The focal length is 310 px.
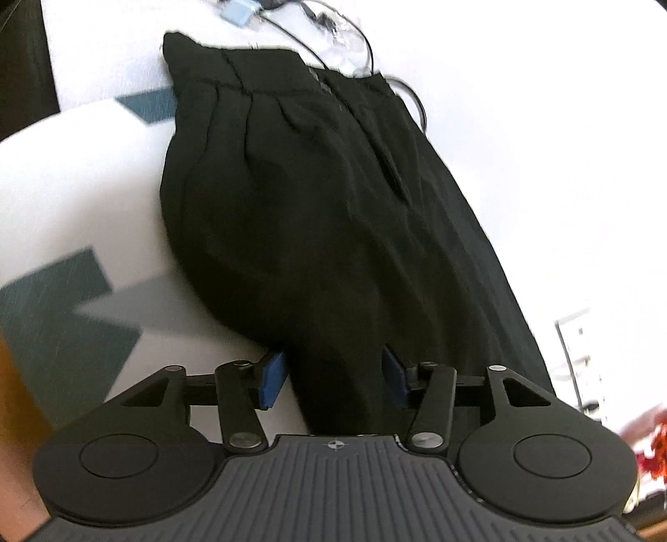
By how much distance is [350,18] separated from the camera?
421mm

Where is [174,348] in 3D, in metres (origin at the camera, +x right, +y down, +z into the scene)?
(-0.082, 0.034, 0.143)

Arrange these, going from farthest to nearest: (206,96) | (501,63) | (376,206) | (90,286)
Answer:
1. (501,63)
2. (376,206)
3. (206,96)
4. (90,286)

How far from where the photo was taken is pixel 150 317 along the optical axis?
5.49 inches

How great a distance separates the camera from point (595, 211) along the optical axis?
42.0 centimetres

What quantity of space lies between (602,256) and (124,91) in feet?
2.457

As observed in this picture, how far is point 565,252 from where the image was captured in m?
0.493

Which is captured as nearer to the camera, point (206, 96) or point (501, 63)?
point (206, 96)

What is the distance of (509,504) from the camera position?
0.039 metres

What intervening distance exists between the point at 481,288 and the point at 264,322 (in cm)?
31.2

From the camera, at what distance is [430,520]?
3.9 cm

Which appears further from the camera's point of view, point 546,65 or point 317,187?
point 546,65

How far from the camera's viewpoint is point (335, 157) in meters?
0.244

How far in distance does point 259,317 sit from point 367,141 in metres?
0.247

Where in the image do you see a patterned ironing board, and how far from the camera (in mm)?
[79,200], 122 mm

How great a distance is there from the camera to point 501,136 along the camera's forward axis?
1.418ft

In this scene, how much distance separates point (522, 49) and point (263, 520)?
0.601m

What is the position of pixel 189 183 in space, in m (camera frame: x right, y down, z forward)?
(-0.086, -0.058, 0.165)
